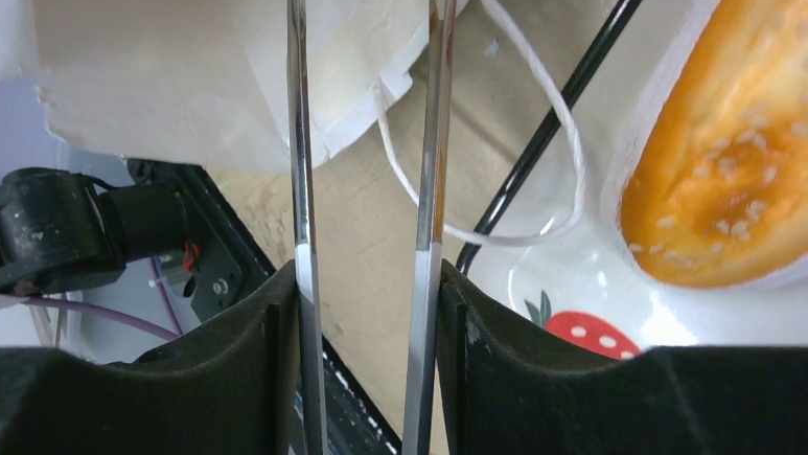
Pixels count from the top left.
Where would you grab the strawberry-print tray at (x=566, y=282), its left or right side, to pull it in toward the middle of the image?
left
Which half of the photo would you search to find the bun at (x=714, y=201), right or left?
right
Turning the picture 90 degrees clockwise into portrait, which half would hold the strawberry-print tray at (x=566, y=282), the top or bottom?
bottom
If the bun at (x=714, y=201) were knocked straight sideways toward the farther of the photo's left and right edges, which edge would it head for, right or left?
left
